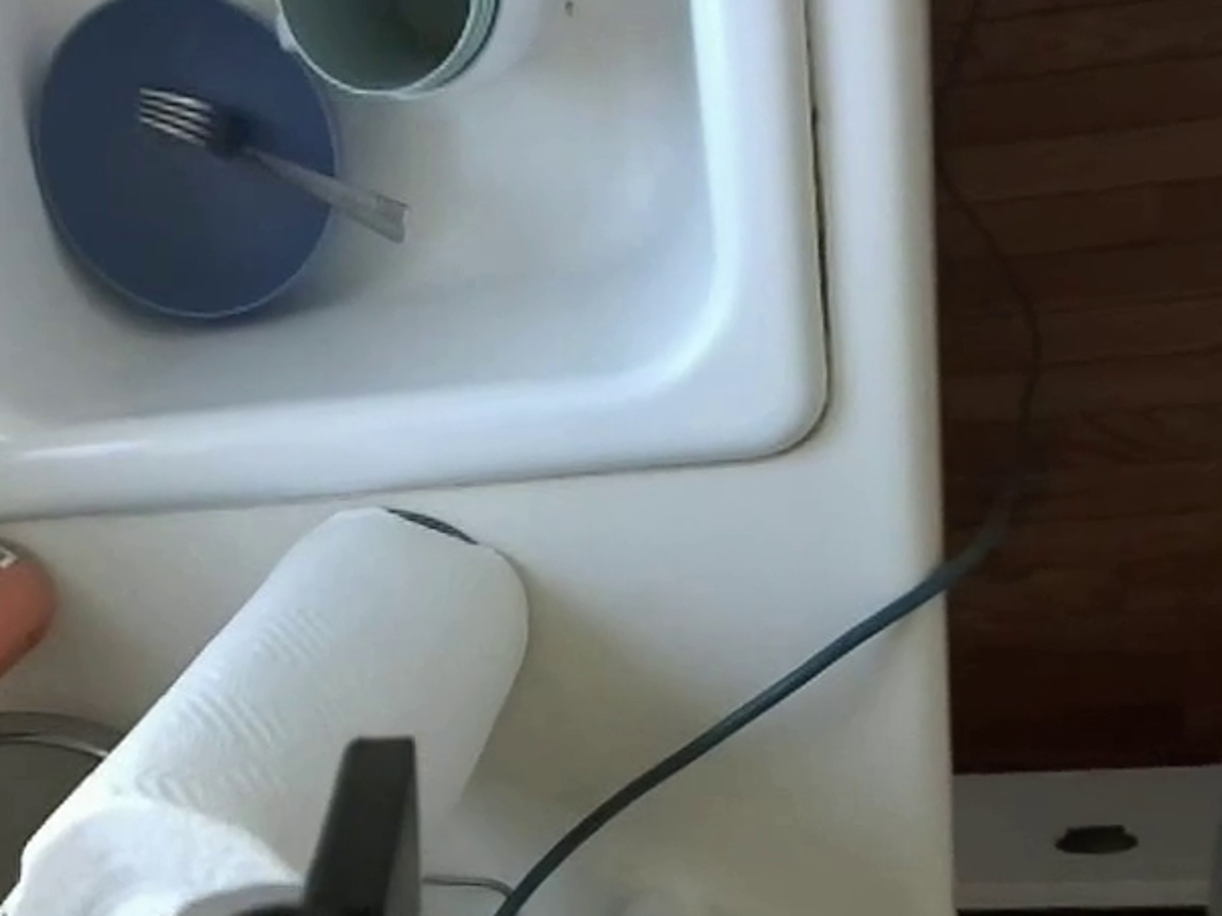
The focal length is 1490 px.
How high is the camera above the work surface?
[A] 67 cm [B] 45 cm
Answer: A
